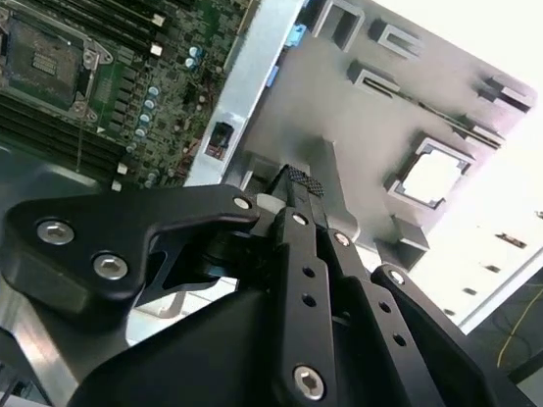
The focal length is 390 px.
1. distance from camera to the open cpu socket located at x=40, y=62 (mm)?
322
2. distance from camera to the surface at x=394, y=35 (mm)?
301
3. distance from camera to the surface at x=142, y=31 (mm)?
308
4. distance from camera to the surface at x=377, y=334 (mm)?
86
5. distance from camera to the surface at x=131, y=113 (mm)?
345
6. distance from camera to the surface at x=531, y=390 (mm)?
1718
